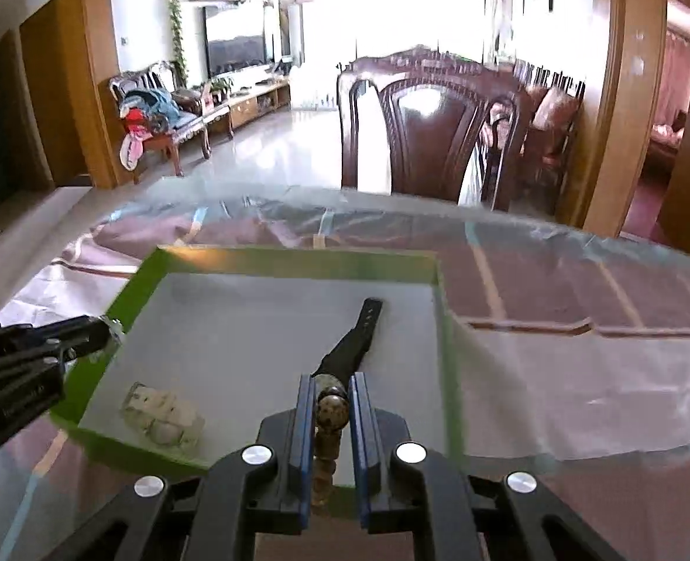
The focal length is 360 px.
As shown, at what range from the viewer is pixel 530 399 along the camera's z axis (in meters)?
0.26

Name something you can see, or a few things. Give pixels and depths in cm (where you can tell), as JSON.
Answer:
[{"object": "pale chunky bracelet", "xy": [161, 414]}, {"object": "brown bead strand", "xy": [331, 411]}, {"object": "dark wooden chair", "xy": [433, 130], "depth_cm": 76.2}]

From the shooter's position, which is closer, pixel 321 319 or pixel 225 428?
pixel 225 428

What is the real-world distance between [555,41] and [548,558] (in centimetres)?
359.4

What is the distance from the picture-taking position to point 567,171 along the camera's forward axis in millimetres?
1977

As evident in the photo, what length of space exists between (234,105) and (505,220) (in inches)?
144.00

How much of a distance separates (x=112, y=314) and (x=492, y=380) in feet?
1.09

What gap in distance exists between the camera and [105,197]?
8.502ft

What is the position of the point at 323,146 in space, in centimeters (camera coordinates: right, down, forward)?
(-19.1, -125.8, 321.4)

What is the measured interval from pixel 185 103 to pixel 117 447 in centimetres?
339.5

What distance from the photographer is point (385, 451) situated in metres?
0.08

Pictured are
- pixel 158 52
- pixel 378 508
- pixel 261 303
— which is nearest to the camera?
pixel 378 508

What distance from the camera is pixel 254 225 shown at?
0.50 metres

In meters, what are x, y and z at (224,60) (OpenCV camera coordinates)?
(-1.428, -2.674, 3.602)

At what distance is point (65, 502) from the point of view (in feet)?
0.61

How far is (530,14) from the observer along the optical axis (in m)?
2.84

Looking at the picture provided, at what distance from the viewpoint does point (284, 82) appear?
426.8cm

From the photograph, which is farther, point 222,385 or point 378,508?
point 222,385
